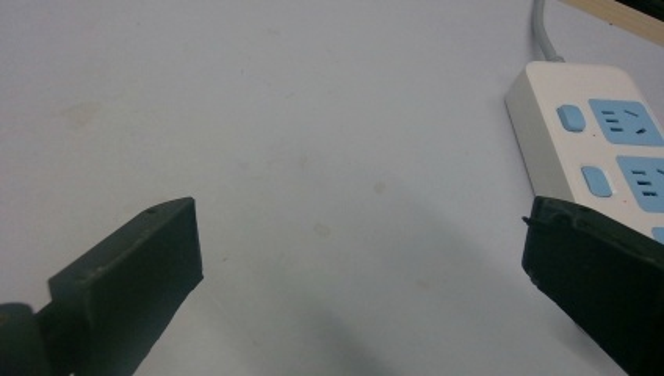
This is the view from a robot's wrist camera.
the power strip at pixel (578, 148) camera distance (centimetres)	18.6
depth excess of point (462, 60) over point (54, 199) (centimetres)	8.0
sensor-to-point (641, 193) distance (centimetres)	17.2
